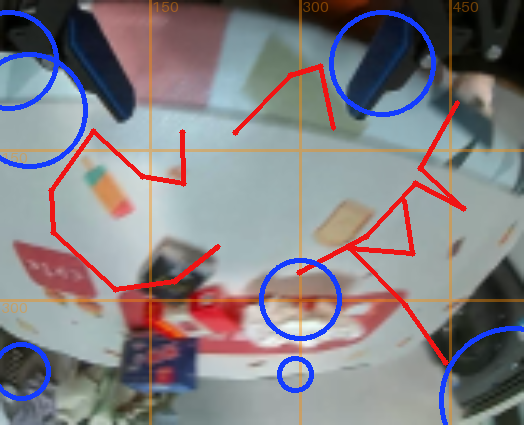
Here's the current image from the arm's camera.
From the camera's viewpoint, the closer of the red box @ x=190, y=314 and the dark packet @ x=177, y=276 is the dark packet.
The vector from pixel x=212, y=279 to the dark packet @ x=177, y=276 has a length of forty-four millimetres.
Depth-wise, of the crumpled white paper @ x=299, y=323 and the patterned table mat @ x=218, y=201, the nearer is the patterned table mat.
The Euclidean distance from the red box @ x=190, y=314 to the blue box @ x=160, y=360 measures ninety-three millimetres.
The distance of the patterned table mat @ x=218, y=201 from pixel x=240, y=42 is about one hundred six millimetres.
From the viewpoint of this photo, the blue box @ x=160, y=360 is two hundred sixty millimetres away.
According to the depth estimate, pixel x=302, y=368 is four hundred eighty-one millimetres from the camera.
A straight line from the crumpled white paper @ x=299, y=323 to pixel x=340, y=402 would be one thousand seventy-seven millimetres long.
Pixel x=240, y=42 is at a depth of one hundred twenty-five millimetres.
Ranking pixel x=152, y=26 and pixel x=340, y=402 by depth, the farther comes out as pixel x=340, y=402.
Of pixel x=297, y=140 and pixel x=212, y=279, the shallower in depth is pixel x=297, y=140.
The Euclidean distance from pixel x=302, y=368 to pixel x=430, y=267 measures three hundred thirty-eight millimetres.
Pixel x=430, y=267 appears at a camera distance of two hundred ninety-six millimetres.
